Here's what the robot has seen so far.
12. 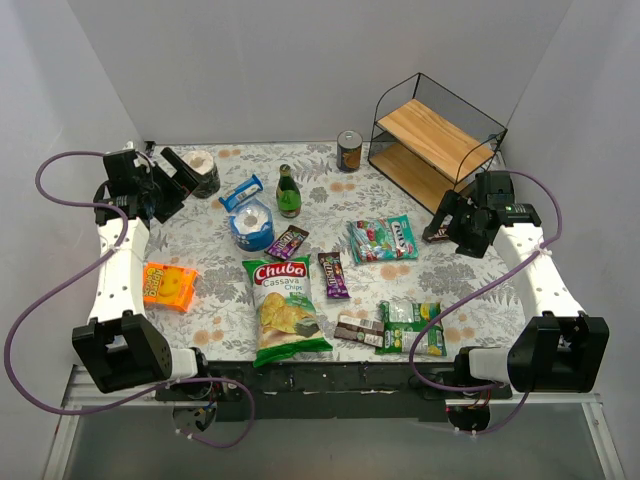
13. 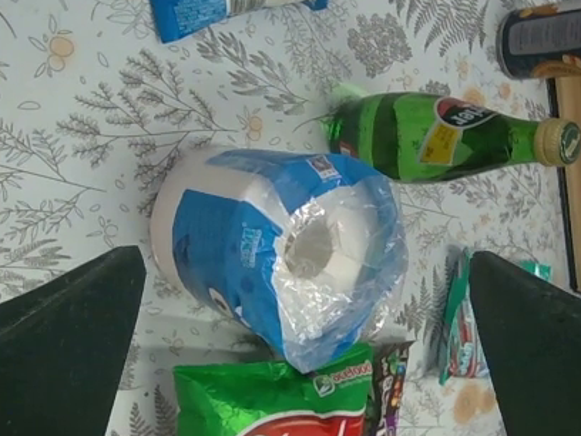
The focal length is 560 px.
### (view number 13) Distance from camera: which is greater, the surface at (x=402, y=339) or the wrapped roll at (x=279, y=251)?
The surface at (x=402, y=339).

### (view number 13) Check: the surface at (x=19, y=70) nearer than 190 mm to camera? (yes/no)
No.

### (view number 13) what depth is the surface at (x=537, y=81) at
608 mm.

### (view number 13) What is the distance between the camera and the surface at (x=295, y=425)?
371 mm.

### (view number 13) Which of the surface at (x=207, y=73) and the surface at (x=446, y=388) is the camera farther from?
The surface at (x=446, y=388).

